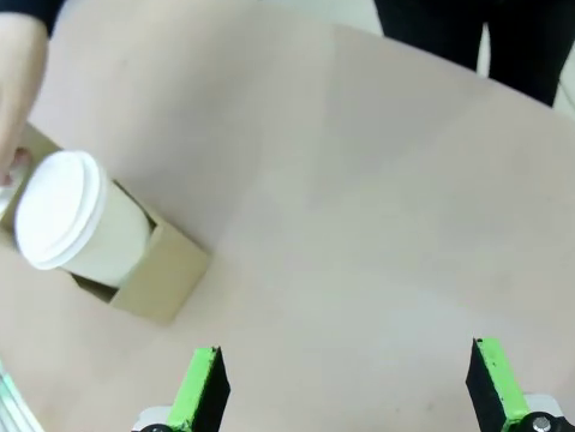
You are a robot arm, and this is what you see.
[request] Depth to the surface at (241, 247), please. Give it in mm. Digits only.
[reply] 420
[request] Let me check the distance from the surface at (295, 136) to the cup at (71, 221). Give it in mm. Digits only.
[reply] 250
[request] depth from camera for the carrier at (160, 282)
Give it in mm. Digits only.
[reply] 378
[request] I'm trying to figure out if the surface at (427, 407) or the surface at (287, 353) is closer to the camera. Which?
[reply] surface at (427, 407)
